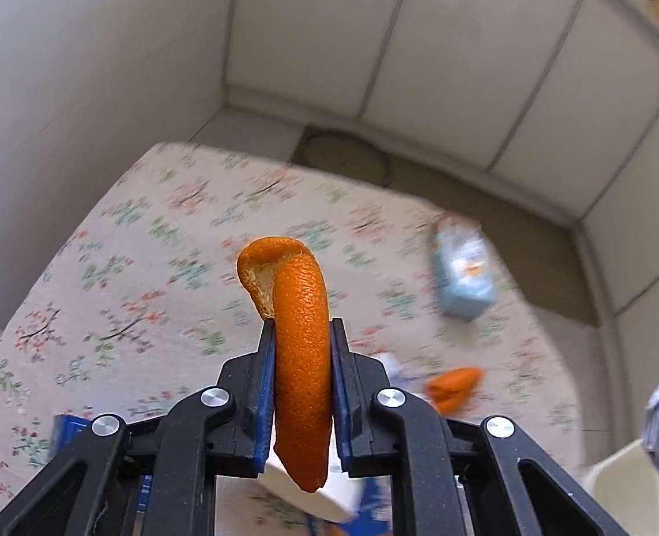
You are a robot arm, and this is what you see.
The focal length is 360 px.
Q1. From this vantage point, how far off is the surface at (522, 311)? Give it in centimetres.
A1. 38.7 centimetres

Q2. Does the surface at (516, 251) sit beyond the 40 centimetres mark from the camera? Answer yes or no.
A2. yes

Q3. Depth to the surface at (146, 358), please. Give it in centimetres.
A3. 25.1 centimetres

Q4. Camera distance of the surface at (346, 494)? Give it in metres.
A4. 0.195 metres

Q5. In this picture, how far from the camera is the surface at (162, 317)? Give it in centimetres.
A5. 27.4 centimetres

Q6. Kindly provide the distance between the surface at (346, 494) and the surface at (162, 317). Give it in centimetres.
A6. 20.0 centimetres

